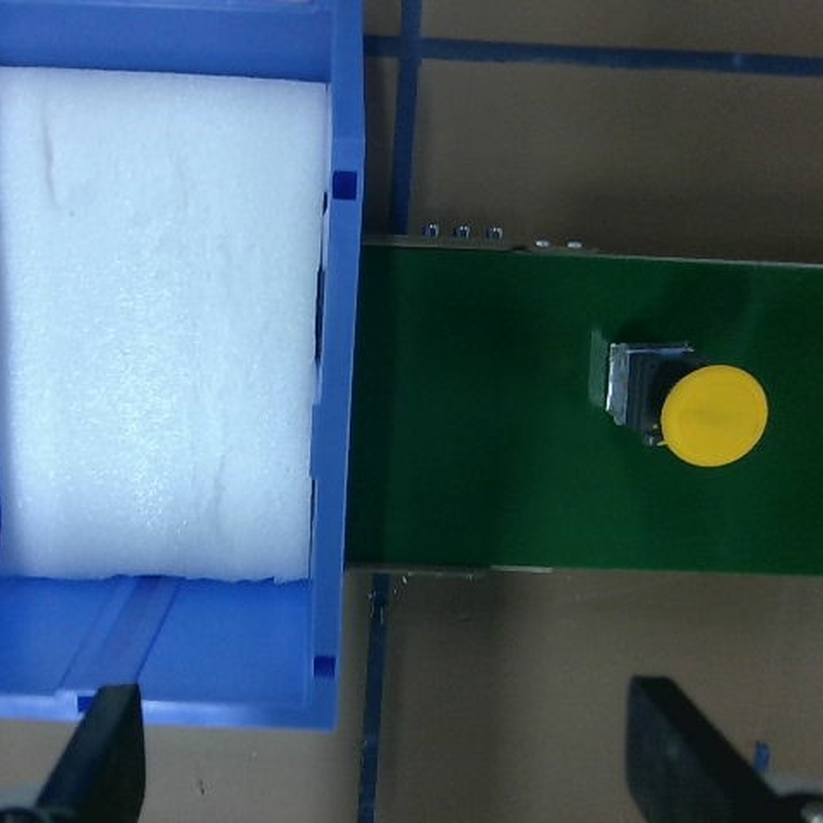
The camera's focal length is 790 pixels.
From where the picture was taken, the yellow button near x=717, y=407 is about 30 centimetres away.
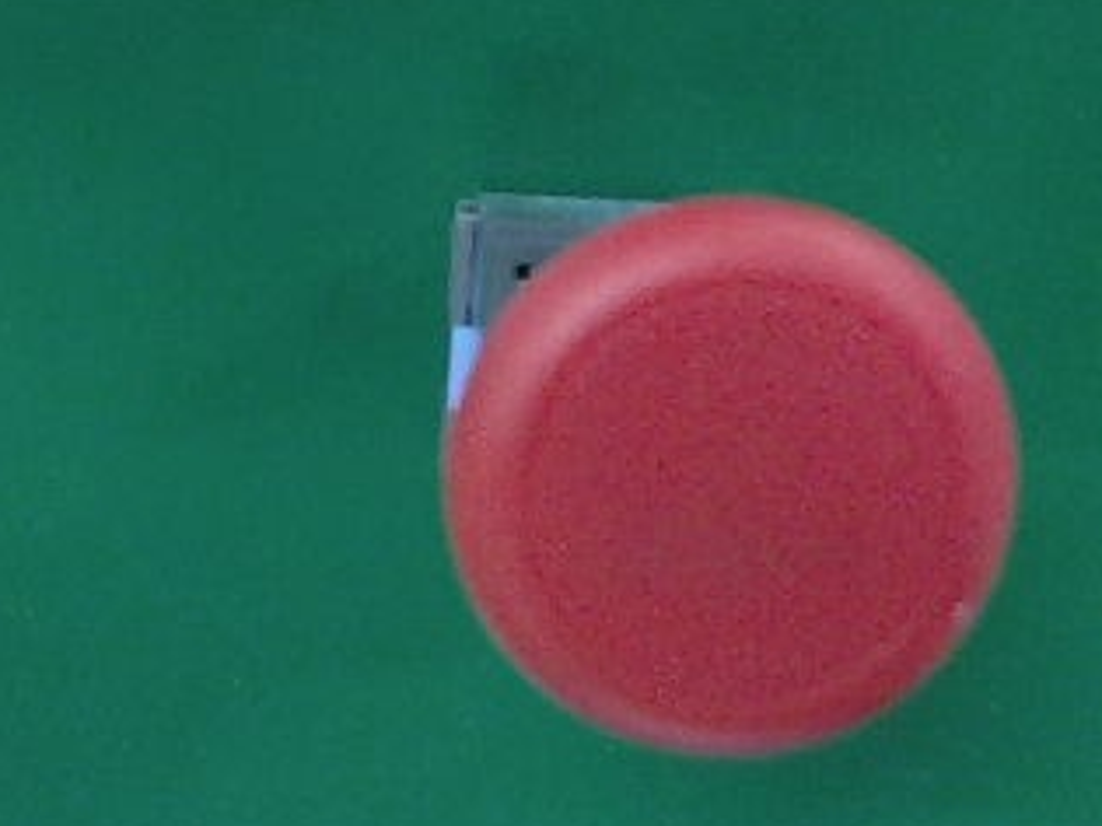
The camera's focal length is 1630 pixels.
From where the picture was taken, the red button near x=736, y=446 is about 14 centimetres away.
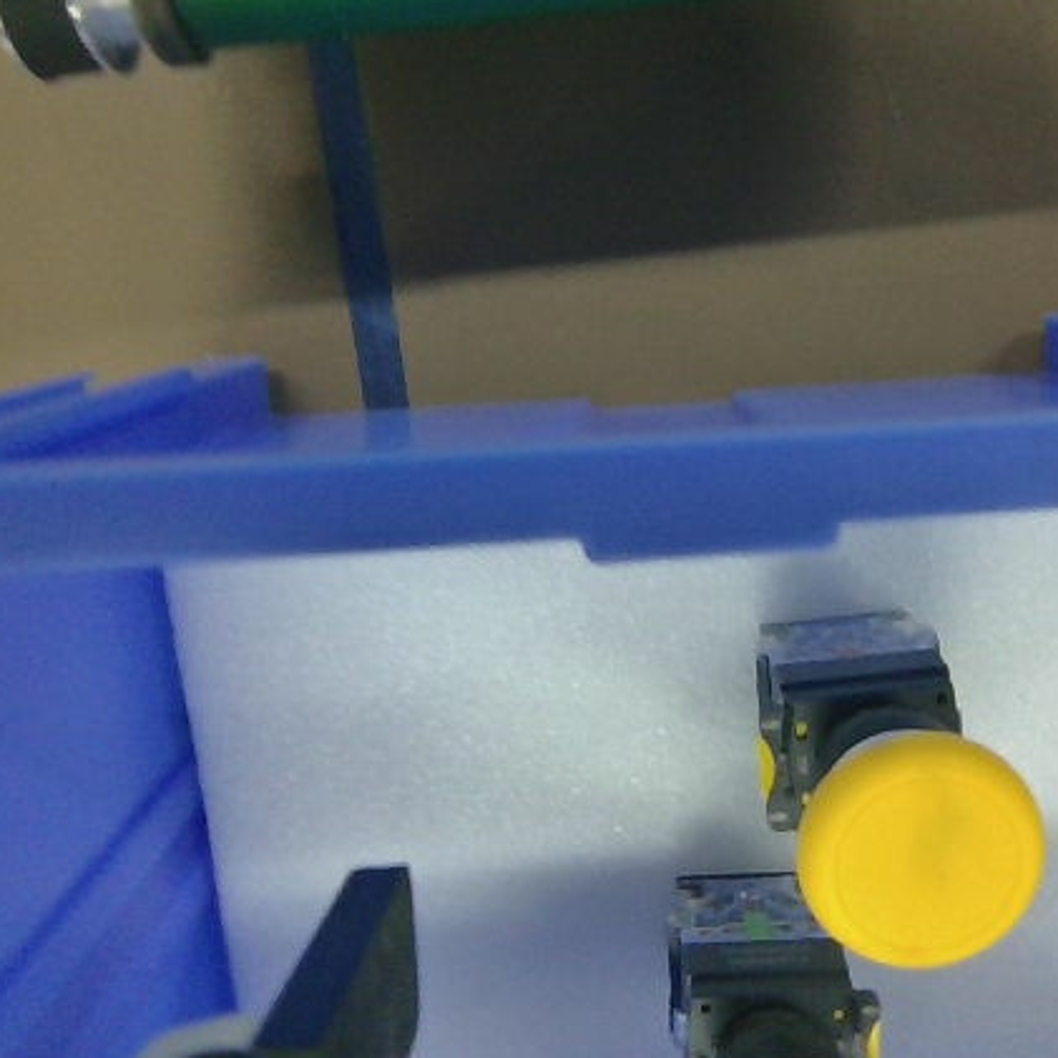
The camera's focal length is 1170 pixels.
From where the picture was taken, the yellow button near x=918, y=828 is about 19 centimetres away.
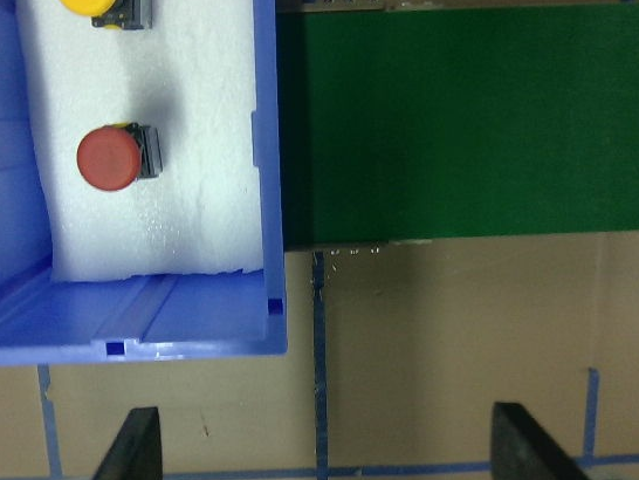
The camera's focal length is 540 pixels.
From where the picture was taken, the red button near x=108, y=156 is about 33 centimetres away.
